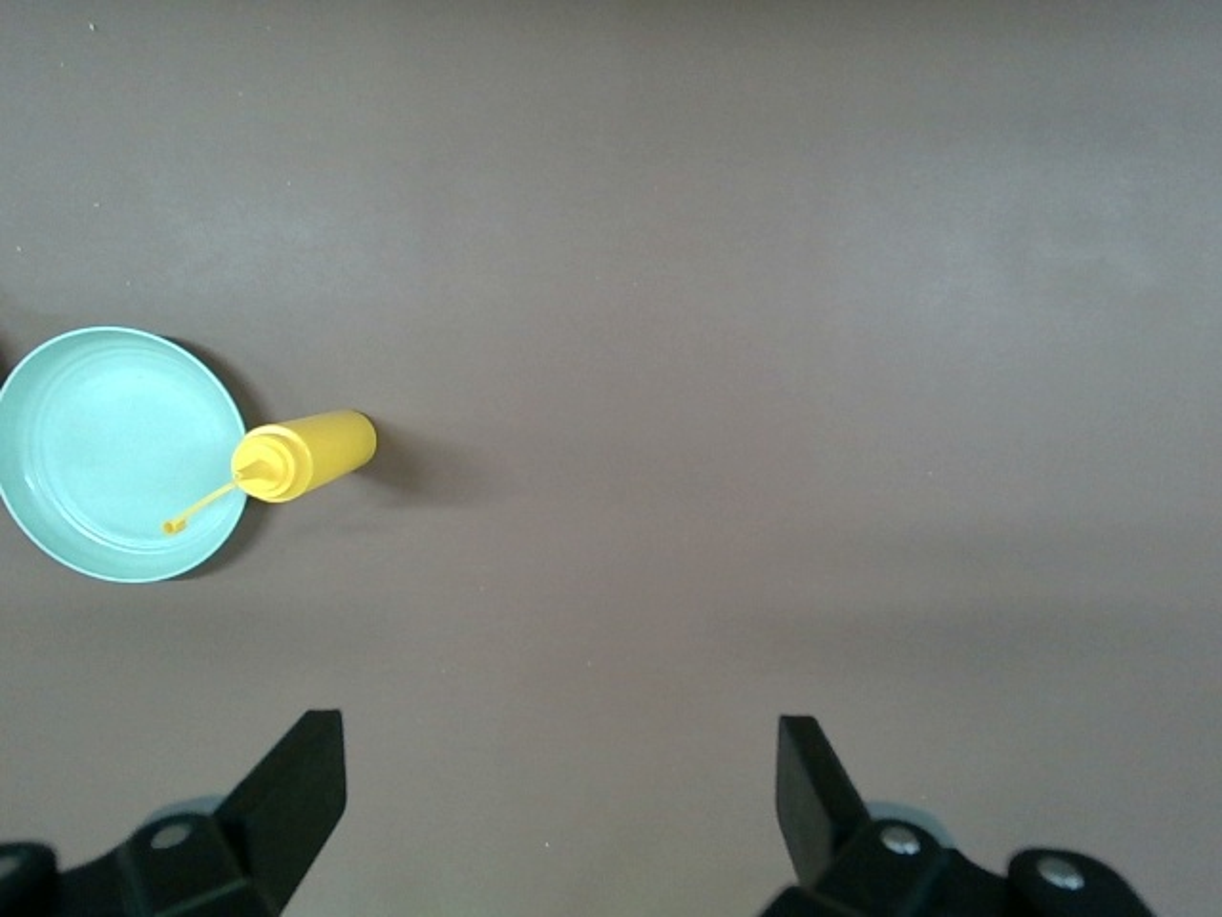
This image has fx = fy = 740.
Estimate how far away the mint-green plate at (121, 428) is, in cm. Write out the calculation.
Actual size ≈ 19.6 cm
Edge pixels: (123, 329), (123, 581)
Size in the image = 581 − 329 = 252 px
Distance = focal length × actual size ÷ size in the image = 740 × 19.6 ÷ 252 = 57.6 cm
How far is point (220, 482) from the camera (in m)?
0.58
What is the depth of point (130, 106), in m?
0.55
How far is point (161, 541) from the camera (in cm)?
58.5
